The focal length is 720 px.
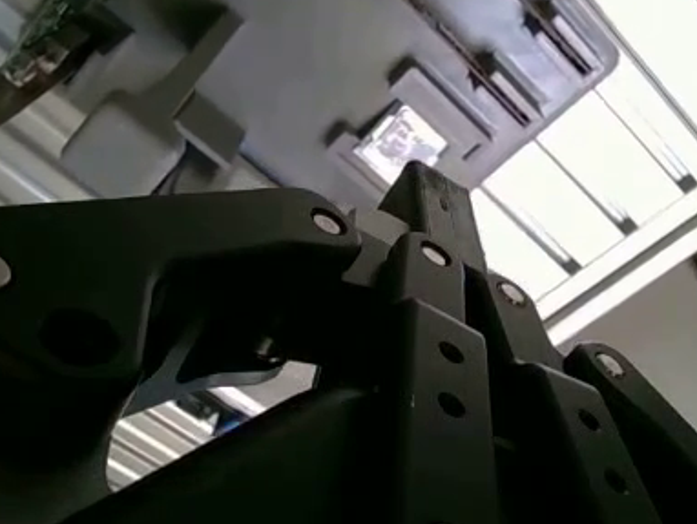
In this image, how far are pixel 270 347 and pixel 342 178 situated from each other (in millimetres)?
276

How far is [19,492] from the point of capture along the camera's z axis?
6.9cm

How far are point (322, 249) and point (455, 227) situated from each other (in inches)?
1.63

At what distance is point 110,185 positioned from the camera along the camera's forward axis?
23.5 cm

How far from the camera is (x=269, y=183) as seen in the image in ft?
1.24

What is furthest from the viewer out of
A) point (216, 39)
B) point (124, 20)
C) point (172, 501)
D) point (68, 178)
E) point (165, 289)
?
point (68, 178)

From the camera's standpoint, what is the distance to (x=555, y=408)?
0.09m

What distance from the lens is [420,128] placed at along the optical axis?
0.35m

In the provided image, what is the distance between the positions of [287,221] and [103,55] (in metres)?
0.25

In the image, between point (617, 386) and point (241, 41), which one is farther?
point (241, 41)

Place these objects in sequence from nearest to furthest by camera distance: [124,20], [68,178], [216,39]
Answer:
1. [216,39]
2. [124,20]
3. [68,178]

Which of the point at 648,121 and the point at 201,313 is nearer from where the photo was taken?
the point at 201,313

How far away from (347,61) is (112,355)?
0.29 m

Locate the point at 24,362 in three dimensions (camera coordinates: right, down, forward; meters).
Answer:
(-0.029, 0.009, 0.067)

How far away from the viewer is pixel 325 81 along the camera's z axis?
1.148 ft

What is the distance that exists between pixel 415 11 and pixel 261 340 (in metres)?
0.26

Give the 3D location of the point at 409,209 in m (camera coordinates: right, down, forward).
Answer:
(0.012, -0.011, 0.143)

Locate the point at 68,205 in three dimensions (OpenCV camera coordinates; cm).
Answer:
(-3.3, -0.7, 8.8)

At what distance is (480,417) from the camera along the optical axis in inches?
3.26

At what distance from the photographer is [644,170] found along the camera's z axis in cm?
37.2

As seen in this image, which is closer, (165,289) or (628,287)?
(165,289)

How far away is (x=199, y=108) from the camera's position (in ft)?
1.15

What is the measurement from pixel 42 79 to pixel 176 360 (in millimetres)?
239
